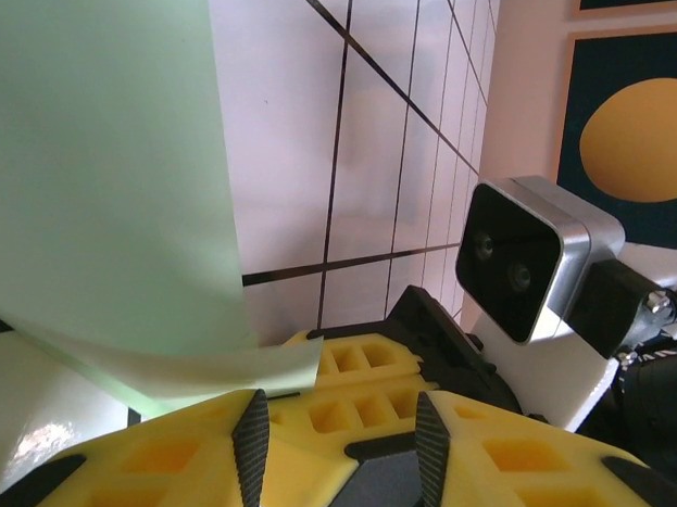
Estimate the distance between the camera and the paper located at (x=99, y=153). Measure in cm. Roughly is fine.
I'd estimate 9 cm.
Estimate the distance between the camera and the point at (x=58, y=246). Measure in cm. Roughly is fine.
I'd estimate 8 cm.
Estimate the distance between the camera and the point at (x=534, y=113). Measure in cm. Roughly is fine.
I'd estimate 67 cm.
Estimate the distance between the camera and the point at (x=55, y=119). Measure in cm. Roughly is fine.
I'd estimate 8 cm.
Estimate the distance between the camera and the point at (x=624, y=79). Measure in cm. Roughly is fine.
I'd estimate 63 cm.
